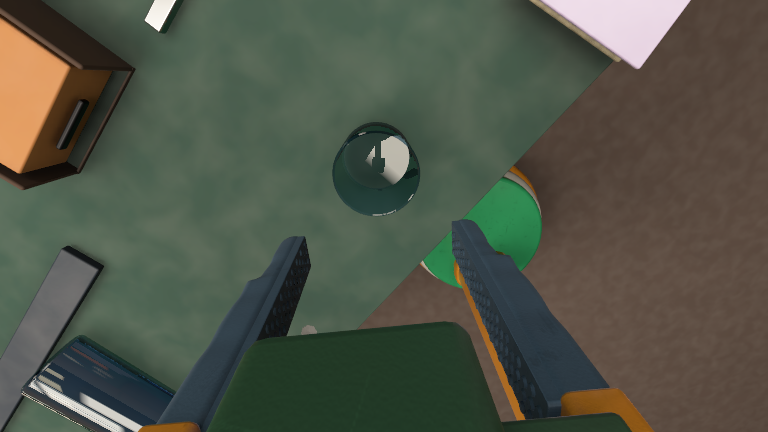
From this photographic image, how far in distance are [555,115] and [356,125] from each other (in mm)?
185

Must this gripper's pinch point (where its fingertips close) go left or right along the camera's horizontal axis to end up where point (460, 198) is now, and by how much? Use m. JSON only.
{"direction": "right", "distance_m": 0.079}

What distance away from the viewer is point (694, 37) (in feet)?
3.271

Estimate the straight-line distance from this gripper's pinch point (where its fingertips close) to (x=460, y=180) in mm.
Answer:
201

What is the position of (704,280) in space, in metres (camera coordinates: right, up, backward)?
(1.171, -0.236, -1.287)

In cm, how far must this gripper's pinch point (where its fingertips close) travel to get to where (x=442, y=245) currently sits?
84.6

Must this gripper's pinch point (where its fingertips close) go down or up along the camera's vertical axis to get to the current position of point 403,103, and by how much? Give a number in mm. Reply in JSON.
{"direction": "up", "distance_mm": 116}

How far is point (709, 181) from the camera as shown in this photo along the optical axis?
1151 mm

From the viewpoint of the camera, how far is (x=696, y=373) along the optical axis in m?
1.447

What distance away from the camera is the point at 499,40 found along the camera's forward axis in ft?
0.996

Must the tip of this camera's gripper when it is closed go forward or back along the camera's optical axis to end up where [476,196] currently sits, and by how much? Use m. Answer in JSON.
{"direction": "forward", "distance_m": 0.186}

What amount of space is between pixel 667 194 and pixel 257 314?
144.2cm

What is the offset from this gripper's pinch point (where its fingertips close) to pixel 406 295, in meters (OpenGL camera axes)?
(0.084, -0.277, -1.118)

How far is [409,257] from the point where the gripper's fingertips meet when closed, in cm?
21.3

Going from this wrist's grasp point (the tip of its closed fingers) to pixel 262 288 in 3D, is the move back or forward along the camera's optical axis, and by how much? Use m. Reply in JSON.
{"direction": "back", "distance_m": 0.045}

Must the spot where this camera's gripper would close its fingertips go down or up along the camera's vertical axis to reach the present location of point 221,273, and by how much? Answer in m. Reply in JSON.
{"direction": "down", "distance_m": 0.049}

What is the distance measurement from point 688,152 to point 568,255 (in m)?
0.480

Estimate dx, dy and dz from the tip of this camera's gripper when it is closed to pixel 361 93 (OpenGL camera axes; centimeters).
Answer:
(-1.8, 12.4, -14.9)

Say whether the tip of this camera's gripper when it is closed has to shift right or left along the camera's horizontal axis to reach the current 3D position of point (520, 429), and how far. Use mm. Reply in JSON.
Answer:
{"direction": "right", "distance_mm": 24}

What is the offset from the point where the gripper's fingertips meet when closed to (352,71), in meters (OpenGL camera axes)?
(-0.026, 0.141, -0.142)
